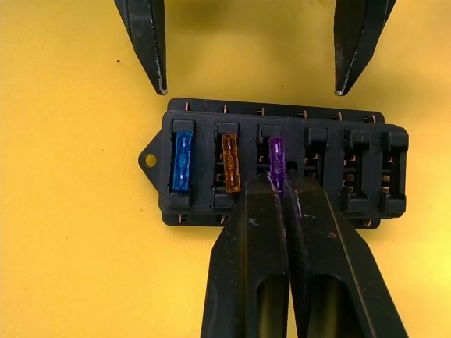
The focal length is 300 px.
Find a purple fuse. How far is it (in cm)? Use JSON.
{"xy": [276, 151], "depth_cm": 10.8}
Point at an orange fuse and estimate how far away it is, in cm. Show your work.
Position in the image: (229, 162)
Opposite edges: (228, 134), (233, 192)
Apparent size = √((233 - 228)² + (192 - 134)²) = 58 px
True size ≈ 2.0 cm
Depth = focal length × true size / apparent size = 300 × 2.0 / 58 = 10.3 cm
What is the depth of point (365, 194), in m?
0.111
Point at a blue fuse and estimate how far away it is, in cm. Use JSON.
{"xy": [182, 161], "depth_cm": 10.2}
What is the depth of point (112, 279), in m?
0.122
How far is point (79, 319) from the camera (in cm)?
11.9
